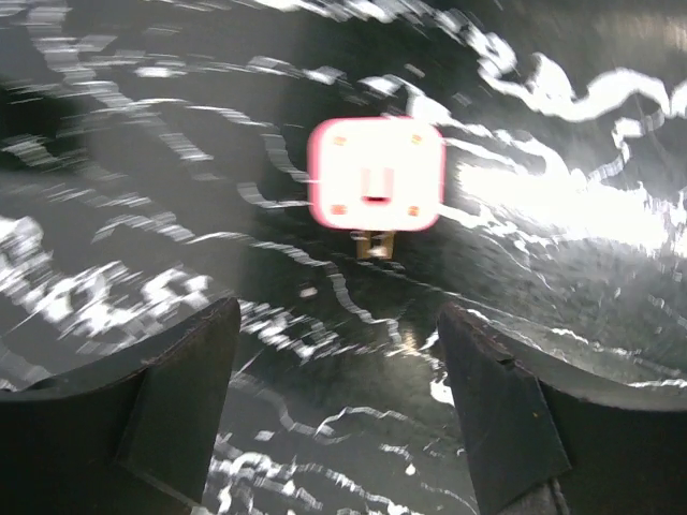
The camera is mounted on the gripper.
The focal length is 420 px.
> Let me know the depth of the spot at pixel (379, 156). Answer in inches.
Around 8.6 in
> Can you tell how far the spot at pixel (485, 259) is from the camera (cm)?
Around 22.9 cm
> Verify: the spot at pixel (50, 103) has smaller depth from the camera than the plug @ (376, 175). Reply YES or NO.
NO
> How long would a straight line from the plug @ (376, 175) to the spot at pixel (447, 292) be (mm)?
Around 77 mm
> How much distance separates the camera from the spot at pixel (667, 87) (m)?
Around 0.201 m
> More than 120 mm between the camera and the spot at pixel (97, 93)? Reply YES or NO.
YES
